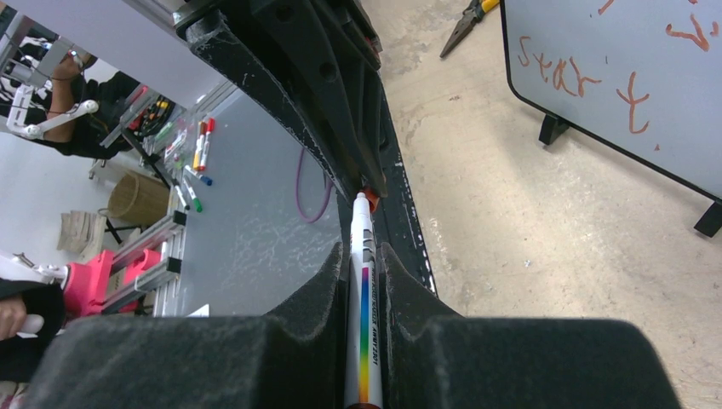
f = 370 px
Operator: For the surface at (x=242, y=303) and the surface at (x=604, y=204), how much farther from the camera is the first?
(A) 24cm
(B) 40cm
Robot: A
Operator: The surface at (x=104, y=77) is how far from the camera?
(A) 181cm
(B) 108cm
(C) 64cm
Robot: A
Operator: Where along the depth axis is the surface at (x=529, y=202), counting from the camera?
(A) 20cm
(B) 37cm
Robot: B
Operator: How far are the surface at (x=529, y=202) and the surface at (x=43, y=211) from each other?
(A) 137cm
(B) 278cm
(C) 195cm
Robot: B
Operator: How far is the surface at (x=556, y=137) from me, looking through this camera?
(A) 26cm
(B) 37cm
Robot: B
Operator: What's the distance to the surface at (x=43, y=211) from the camera position?
(A) 219cm
(B) 125cm
Robot: A
Operator: Estimate how far from the lens the surface at (x=367, y=61) is.
(A) 71cm
(B) 21cm
(C) 32cm
(D) 47cm
Robot: B
